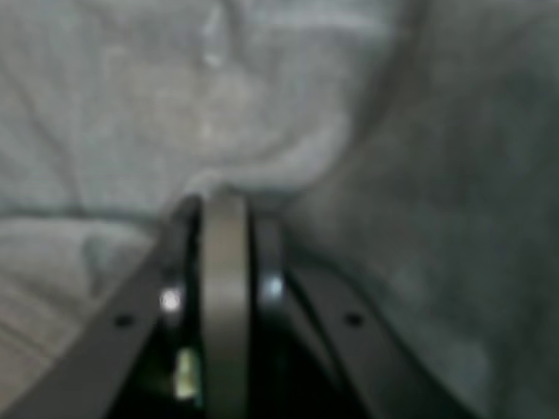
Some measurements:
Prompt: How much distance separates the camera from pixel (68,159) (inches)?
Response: approx. 5.1 in

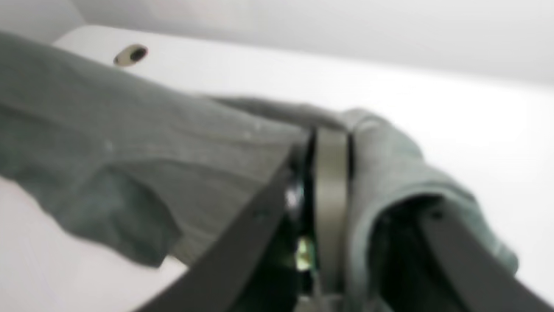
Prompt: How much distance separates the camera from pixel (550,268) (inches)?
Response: approx. 14.2 in

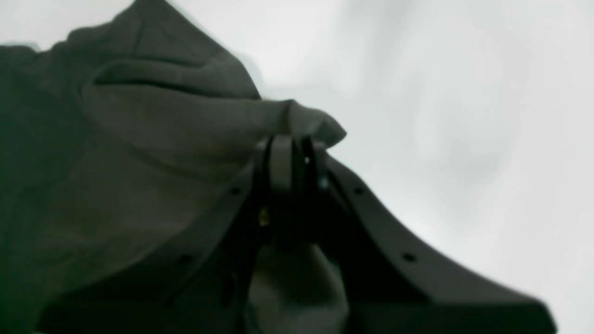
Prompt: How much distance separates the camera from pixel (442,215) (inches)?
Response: approx. 6.6 in

